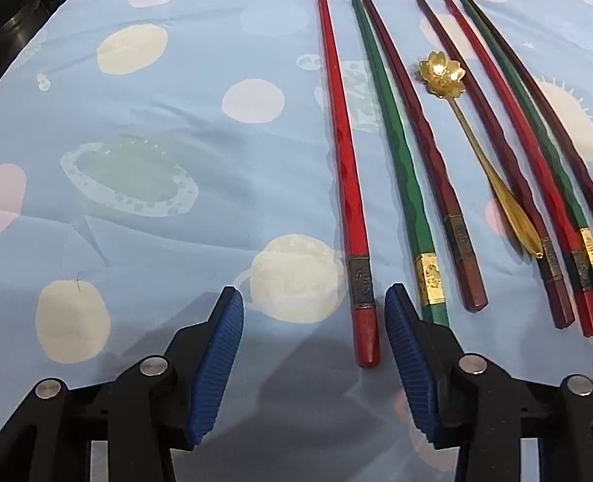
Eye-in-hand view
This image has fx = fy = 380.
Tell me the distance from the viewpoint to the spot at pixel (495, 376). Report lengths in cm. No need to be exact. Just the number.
7
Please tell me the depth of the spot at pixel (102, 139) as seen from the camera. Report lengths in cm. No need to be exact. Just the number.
16
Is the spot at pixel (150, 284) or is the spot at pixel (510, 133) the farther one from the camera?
spot at pixel (510, 133)
